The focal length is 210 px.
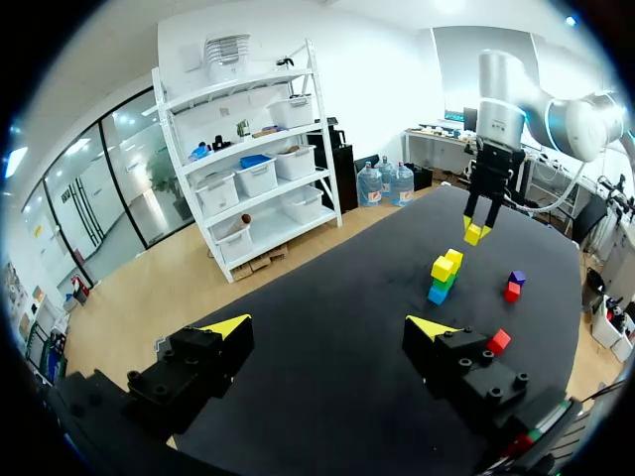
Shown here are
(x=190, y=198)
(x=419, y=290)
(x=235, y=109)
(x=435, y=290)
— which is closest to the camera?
(x=435, y=290)

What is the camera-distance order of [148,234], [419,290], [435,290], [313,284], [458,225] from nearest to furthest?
[435,290]
[419,290]
[313,284]
[458,225]
[148,234]

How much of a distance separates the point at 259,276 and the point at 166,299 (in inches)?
37.24

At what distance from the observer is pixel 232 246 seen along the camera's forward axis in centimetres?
145.0

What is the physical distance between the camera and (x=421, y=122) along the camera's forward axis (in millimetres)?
2620

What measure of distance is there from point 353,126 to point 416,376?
2.497m

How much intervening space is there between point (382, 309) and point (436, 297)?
0.355 ft

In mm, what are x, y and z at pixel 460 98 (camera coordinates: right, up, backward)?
(2014, 2164, -2090)

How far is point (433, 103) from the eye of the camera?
2.545m

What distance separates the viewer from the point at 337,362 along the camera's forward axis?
30.1cm

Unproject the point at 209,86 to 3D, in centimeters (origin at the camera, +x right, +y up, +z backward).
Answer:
(-75.1, 100.0, -90.0)

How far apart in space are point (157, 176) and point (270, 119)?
5.836 feet

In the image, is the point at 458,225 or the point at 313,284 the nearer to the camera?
the point at 313,284

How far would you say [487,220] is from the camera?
325mm

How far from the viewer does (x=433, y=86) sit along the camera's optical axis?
7.739 ft

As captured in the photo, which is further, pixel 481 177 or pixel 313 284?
pixel 313 284

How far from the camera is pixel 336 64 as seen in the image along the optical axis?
170.8cm

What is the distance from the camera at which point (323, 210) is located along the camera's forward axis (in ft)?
6.162

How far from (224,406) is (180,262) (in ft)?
6.952

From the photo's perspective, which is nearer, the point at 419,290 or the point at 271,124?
the point at 419,290

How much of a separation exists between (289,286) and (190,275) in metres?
1.692

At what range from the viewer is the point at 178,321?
1205 mm

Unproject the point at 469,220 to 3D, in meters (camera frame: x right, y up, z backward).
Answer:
(0.298, 0.046, -0.361)
